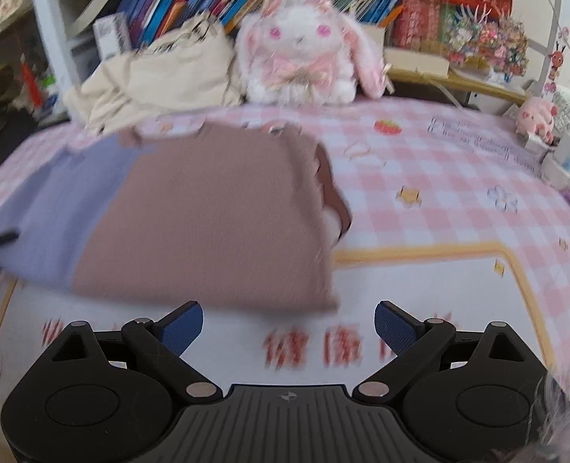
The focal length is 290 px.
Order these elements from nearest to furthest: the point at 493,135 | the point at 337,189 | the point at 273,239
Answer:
the point at 273,239 → the point at 337,189 → the point at 493,135

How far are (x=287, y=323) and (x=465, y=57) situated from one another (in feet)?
1.796

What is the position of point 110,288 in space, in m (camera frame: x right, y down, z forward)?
(-0.133, 0.043, 0.193)

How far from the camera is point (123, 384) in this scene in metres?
0.052

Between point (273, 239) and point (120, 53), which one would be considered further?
point (120, 53)

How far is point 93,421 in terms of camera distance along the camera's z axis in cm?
3.8

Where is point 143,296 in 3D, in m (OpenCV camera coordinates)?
(-0.101, 0.046, 0.190)

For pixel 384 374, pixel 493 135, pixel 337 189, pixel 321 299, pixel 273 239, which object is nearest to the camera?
pixel 384 374

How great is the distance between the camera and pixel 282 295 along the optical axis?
0.610ft

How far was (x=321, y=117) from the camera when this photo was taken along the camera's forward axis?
1.208 ft

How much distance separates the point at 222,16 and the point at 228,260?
1.450 ft

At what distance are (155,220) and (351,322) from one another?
6.86 inches

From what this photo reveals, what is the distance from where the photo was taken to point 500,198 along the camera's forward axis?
10.31 inches

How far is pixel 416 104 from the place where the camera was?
40.8cm

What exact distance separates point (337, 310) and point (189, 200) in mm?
150

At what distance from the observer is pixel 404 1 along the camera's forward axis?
1.153 ft

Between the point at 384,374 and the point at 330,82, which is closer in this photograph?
the point at 384,374

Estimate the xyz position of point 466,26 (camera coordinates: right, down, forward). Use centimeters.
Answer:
(31.9, -36.5, 34.8)

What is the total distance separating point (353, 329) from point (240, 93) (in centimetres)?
36.0

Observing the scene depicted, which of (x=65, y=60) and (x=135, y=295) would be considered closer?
(x=135, y=295)

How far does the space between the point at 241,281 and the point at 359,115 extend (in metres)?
0.292

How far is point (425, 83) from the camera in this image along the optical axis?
1.366 feet

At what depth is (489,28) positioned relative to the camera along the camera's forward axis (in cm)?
33.0
